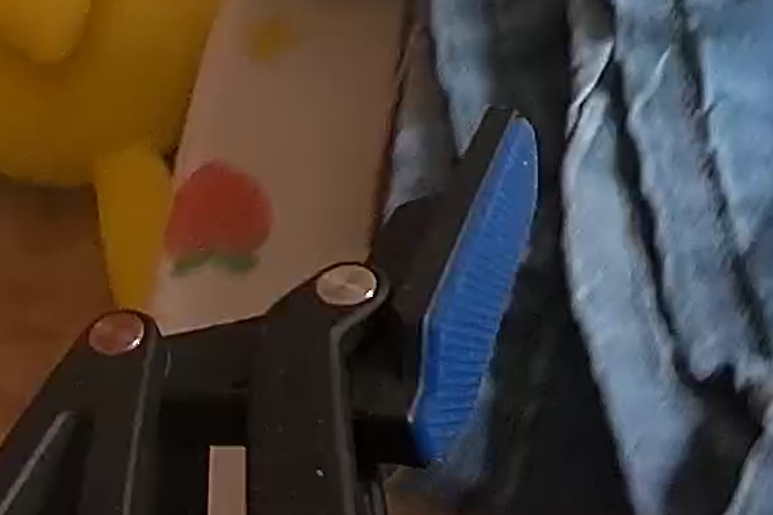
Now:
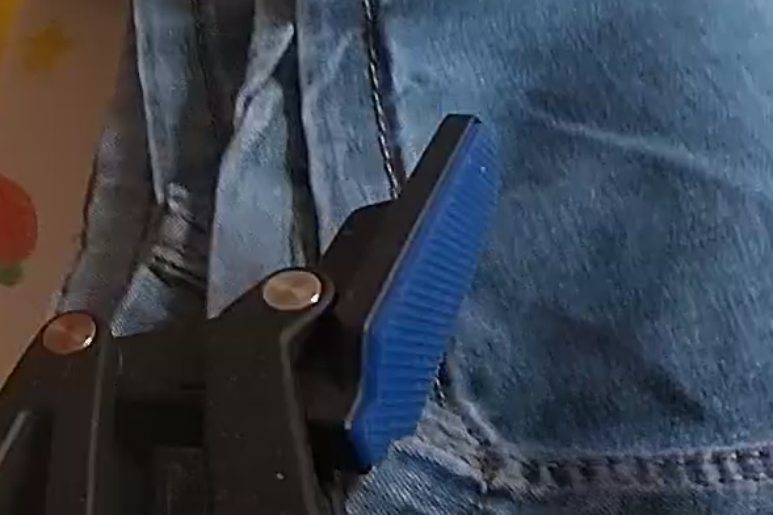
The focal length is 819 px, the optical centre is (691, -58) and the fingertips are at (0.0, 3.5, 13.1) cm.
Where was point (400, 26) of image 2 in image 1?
[709, 48]
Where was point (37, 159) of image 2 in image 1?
[267, 149]
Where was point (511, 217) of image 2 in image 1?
out of view
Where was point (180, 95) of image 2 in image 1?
[485, 100]
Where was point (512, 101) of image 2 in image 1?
out of view
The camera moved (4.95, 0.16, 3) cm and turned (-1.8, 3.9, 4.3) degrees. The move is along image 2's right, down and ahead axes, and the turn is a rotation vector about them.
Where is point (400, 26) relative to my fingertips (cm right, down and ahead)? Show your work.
Same point in image 1: (709, 48)
Lens distortion: small
Corrected for the turn = (709, 48) rotated by (1.8, -3.9, -4.3) degrees = (660, 22)
Parallax in x = 660 - 400 = 260 px
Pixels from centre = 660 - 691 = -31 px
Depth = (focal length * move right - pixels from centre * move ahead) / parallax = (819 * 4.95 - (-31) * 3) / 260 = (4054.05 - (-93)) / 260 = 4147.05 / 260 = 16.0 cm
Right of the camera ≈ -5.9 cm
Down from the camera ≈ 1.7 cm
Offset = (right, down, depth) - fingertips = (-5.9, 1.7, 16.0) - (0.0, 3.5, 13.1) = (-5.9, -1.8, 2.9) cm
Between the fingers? no
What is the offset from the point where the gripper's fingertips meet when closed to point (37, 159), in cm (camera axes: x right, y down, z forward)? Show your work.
Same point in image 1: (267, 149)
Lens distortion: too large to triangulate
Depth by eye ≈ 16.0 cm
Right of the camera ≈ -17.4 cm
Down from the camera ≈ 5.8 cm
Offset = (right, down, depth) - fingertips = (-17.4, 5.8, 16.0) - (0.0, 3.5, 13.1) = (-17.4, 2.3, 2.9) cm
Between the fingers? no
